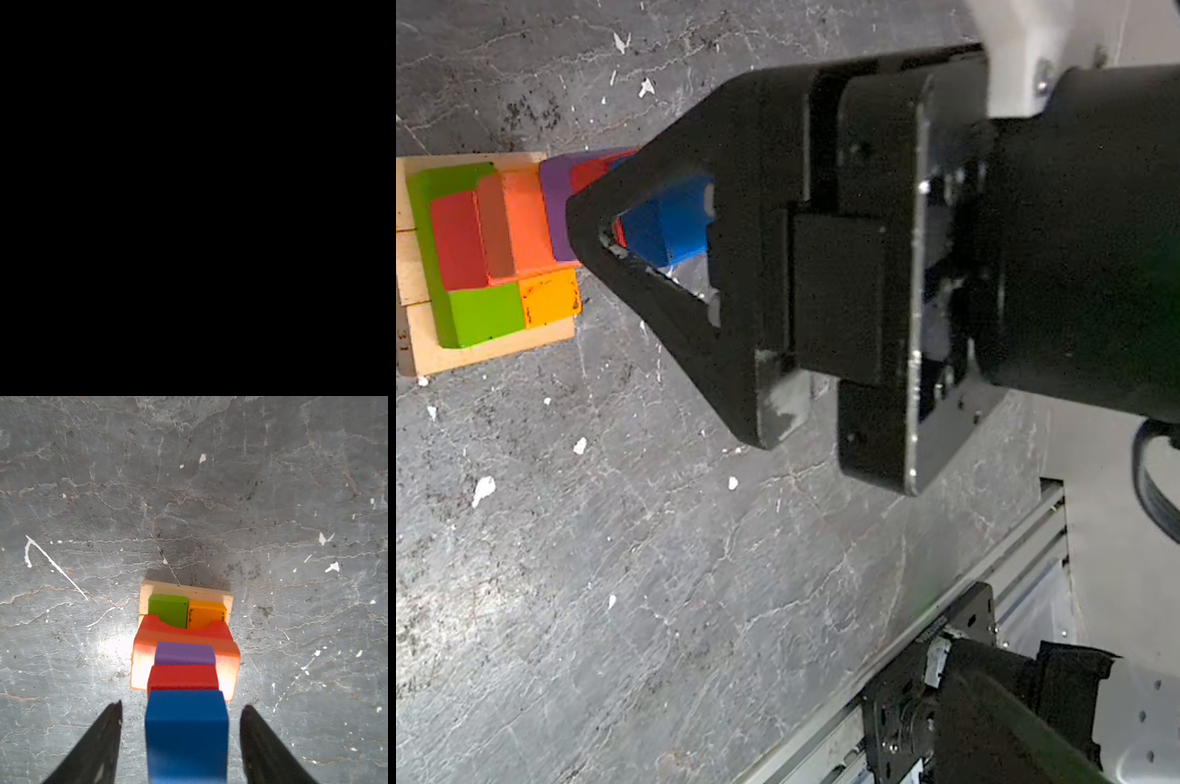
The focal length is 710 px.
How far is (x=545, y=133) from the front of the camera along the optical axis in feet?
0.94

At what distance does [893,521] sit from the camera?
1.827 ft

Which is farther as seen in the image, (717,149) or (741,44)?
(741,44)

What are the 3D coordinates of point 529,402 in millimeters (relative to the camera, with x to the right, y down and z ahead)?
(-111, 4, 289)

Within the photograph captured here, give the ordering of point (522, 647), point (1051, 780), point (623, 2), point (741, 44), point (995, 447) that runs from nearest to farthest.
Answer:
point (1051, 780)
point (522, 647)
point (623, 2)
point (741, 44)
point (995, 447)

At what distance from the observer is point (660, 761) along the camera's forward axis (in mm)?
367

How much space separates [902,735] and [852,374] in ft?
1.58

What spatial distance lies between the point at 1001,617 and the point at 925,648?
6.28 inches

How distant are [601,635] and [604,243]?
21.5 cm

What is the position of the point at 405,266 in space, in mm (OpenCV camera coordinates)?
(-134, -42, 224)

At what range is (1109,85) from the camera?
12.8 centimetres

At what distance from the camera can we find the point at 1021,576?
2.486 ft

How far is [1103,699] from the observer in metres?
0.51

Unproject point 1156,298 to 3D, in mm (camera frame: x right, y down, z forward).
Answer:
(52, -14, 123)

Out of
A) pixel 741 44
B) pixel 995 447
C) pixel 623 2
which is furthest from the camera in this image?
pixel 995 447

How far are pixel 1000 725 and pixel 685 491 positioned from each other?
290 millimetres

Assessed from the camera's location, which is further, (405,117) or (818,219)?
(405,117)

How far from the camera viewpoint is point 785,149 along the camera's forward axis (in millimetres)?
120

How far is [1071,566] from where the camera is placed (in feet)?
2.85

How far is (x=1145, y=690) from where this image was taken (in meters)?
0.48

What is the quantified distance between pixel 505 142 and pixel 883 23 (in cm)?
35.2

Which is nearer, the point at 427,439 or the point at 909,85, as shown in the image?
the point at 909,85

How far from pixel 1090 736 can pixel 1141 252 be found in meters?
0.45
